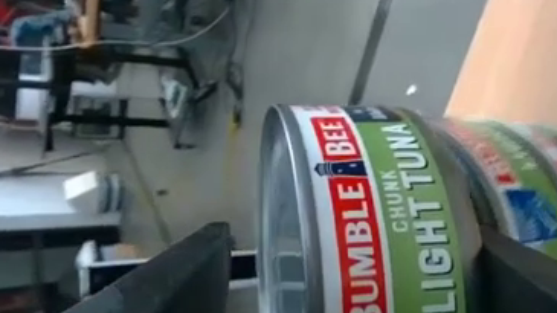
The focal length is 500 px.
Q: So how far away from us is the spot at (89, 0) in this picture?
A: 266cm
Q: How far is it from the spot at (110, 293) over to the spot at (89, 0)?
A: 290cm
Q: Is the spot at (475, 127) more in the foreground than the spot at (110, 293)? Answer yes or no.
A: no
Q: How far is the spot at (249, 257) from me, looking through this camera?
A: 238cm
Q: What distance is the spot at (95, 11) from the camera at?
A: 271cm
